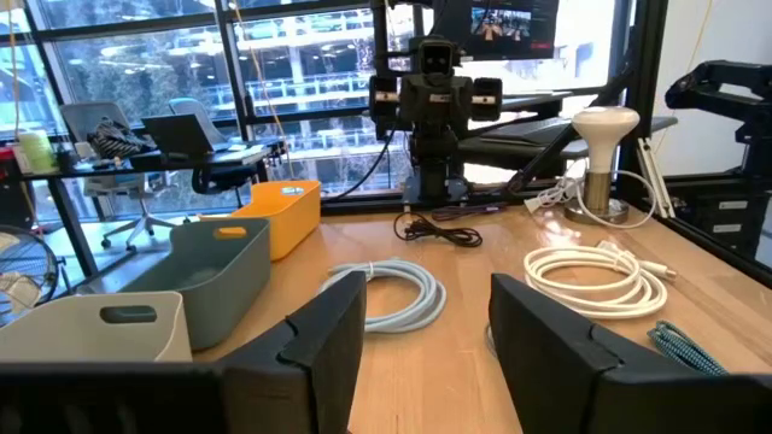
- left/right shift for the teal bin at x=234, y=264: Left: 17 centimetres
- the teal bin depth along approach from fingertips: 27 centimetres
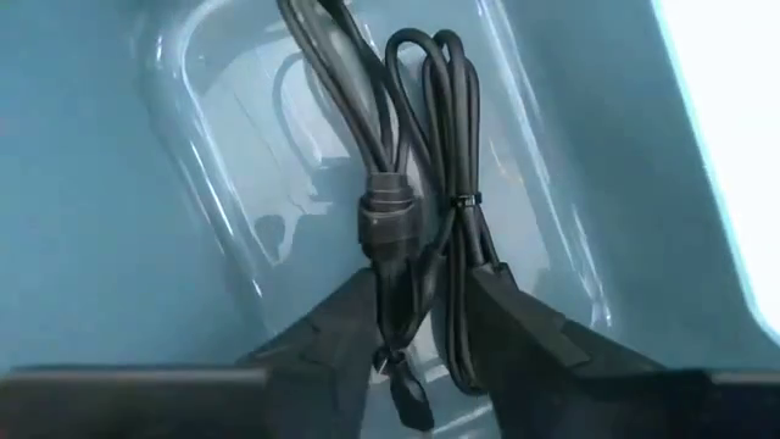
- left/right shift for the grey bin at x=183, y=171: Left: 8 centimetres
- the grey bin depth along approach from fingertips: 3 centimetres
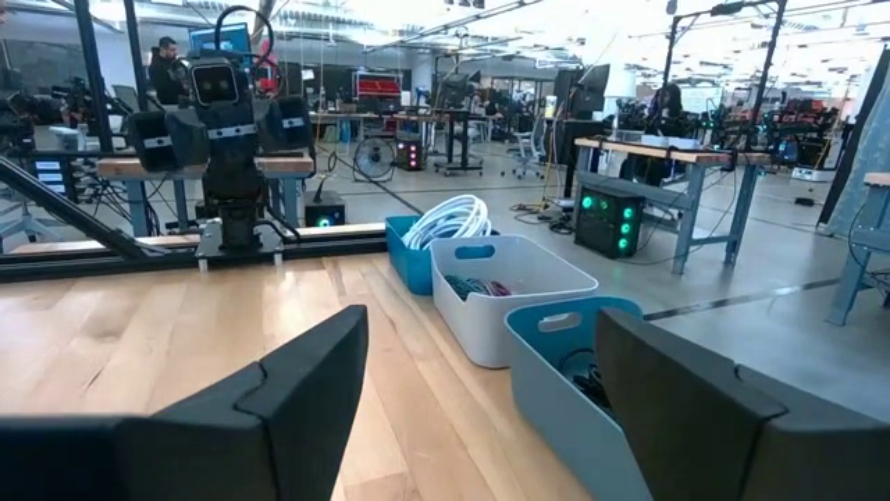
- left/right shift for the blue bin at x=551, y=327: Right: 9 centimetres
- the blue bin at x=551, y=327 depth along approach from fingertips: 27 centimetres
